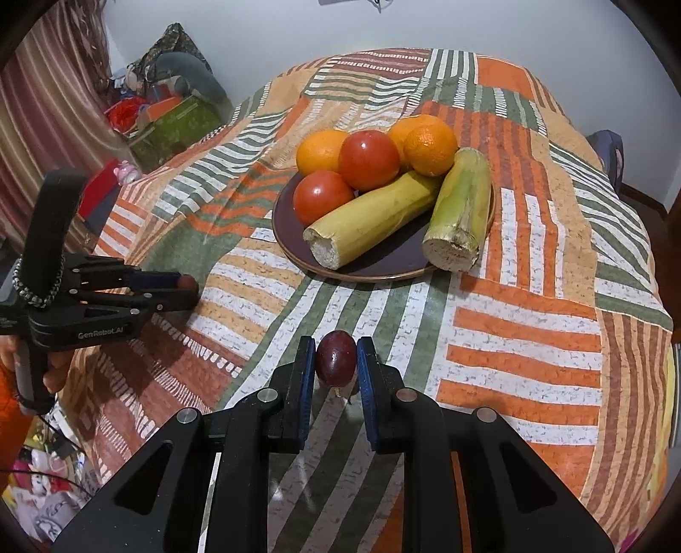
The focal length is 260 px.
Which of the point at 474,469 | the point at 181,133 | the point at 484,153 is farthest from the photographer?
the point at 181,133

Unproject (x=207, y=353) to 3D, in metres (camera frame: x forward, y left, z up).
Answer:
(0.164, 0.087, -0.050)

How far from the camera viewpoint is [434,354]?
134mm

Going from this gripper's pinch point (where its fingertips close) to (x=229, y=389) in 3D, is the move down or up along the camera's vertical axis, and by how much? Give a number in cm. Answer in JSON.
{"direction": "down", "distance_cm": 2.9}

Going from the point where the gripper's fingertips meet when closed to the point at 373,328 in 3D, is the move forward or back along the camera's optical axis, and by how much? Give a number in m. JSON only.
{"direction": "forward", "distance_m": 0.021}

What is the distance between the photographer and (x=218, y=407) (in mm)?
136

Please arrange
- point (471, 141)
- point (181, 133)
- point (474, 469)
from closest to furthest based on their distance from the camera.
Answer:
1. point (474, 469)
2. point (471, 141)
3. point (181, 133)

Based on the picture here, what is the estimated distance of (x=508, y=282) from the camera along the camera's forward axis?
5.78 inches

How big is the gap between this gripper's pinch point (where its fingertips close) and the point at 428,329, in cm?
5.7

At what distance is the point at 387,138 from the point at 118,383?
0.292 metres

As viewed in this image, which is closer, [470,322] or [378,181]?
[470,322]

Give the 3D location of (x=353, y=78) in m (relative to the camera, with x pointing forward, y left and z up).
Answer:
(0.370, -0.036, 0.366)

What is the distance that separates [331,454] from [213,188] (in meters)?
0.323

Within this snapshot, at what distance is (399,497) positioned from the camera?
0.091 meters

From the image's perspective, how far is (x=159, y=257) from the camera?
0.234 metres

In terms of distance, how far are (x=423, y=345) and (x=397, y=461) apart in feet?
0.215

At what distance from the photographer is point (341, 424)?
122mm

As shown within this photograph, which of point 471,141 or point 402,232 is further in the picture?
point 471,141

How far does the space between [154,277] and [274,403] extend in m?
0.188

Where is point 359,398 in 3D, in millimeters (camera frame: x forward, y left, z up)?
(128, -14, -61)

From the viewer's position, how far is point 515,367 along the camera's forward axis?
118 millimetres

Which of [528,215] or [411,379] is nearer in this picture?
[411,379]

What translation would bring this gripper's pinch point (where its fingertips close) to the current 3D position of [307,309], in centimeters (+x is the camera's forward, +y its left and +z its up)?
(4.3, 1.8, 1.9)

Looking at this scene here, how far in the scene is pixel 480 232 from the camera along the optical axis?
0.120 metres

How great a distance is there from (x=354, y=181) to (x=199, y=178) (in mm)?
278

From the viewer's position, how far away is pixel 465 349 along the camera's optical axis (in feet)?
0.432

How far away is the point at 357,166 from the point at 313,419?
160mm
